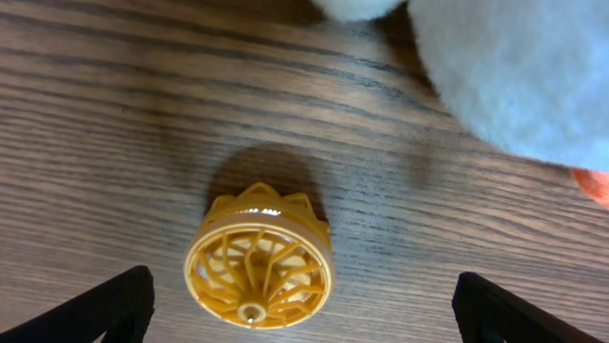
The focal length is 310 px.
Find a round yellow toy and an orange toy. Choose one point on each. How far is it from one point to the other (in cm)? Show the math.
Round yellow toy: at (259, 265), depth ≈ 9.8 cm
Orange toy: at (593, 180), depth ≈ 8.3 cm
Offset across the image ≈ 9.7 cm
Depth offset = 9.8 − 8.3 = 1.5 cm
Straight-line distance = √(offset across the image² + depth offset²) = √(9.7² + 1.5²) = 9.8 cm
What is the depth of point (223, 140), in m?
0.106
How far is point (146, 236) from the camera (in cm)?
12.6
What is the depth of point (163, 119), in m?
0.102
